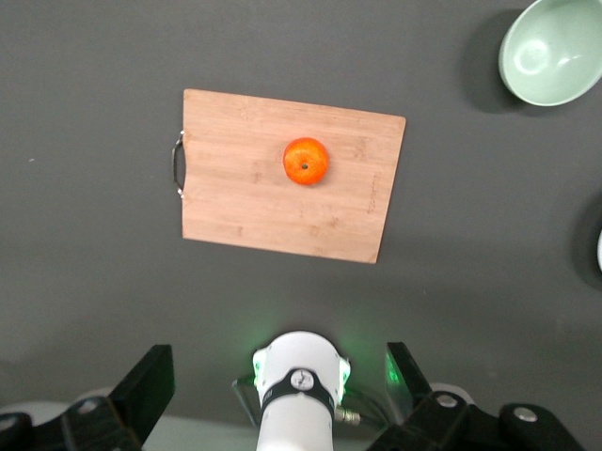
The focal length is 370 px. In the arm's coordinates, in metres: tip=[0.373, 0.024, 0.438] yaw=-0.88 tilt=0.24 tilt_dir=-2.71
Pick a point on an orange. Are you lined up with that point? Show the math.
Orange: pixel (306, 155)
Spot straight below the gripper: (313, 182)
Gap right in the picture ≈ -0.009 m
Gap up in the picture ≈ 0.049 m
Picture right, in the arm's axes = (cos(yaw), sin(yaw)) = (cos(-0.88), sin(-0.88)) = (0.637, -0.771)
Picture up, in the arm's axes = (-sin(yaw), cos(yaw)) = (0.771, 0.637)
Move = gap right × picture right + gap up × picture up = -0.009 × (0.637, -0.771) + 0.049 × (0.771, 0.637) = (0.032, 0.038) m
Target = tip + move = (0.373, 0.024) + (0.032, 0.038) = (0.405, 0.062) m
Length of the move = √(0.032² + 0.038²) = 0.050 m
Lined up (within 0.02 m)? 0.050 ≥ 0.02, so no
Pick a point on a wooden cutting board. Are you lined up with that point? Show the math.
Wooden cutting board: pixel (241, 201)
Spot straight below the gripper: (313, 182)
Gap right in the picture ≈ -0.118 m
Gap up in the picture ≈ -0.030 m
Picture right, in the arm's axes = (cos(yaw), sin(yaw)) = (cos(-0.88), sin(-0.88)) = (0.637, -0.771)
Picture up, in the arm's axes = (-sin(yaw), cos(yaw)) = (0.771, 0.637)
Move = gap right × picture right + gap up × picture up = -0.118 × (0.637, -0.771) + (-0.030) × (0.771, 0.637) = (-0.098, 0.072) m
Target = tip + move = (0.373, 0.024) + (-0.098, 0.072) = (0.275, 0.096) m
Length of the move = √((-0.098)² + 0.072²) = 0.122 m
Lined up (within 0.02 m)? 0.122 ≥ 0.02, so no
